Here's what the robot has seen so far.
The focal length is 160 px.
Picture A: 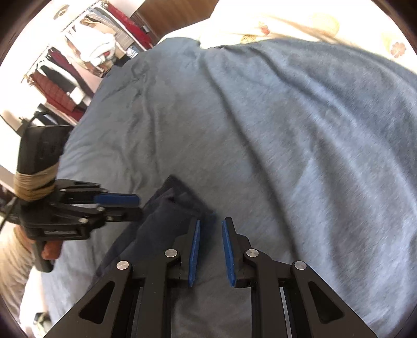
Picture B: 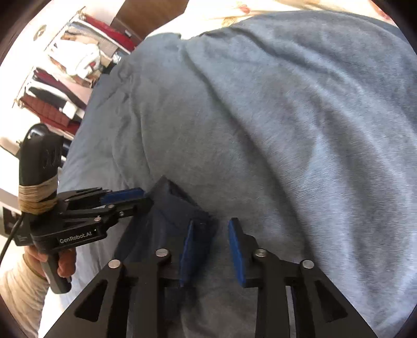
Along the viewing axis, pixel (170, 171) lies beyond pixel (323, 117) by 8 cm.
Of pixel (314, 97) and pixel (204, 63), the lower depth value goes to pixel (314, 97).
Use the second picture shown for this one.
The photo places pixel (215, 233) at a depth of 12 cm.
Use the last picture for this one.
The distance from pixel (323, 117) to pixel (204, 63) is 17 cm.
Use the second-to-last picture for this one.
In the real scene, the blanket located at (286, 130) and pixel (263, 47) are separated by 18 cm, point to point.
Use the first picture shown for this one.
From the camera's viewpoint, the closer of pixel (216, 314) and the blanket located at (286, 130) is pixel (216, 314).
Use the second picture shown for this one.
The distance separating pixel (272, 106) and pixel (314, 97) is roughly 4 cm.
